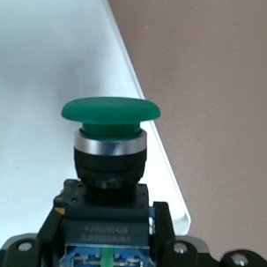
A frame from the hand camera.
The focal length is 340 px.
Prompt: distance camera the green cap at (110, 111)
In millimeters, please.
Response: Maybe 134 mm.

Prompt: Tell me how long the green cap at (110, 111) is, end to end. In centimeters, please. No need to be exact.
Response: Best guess, 4 cm.

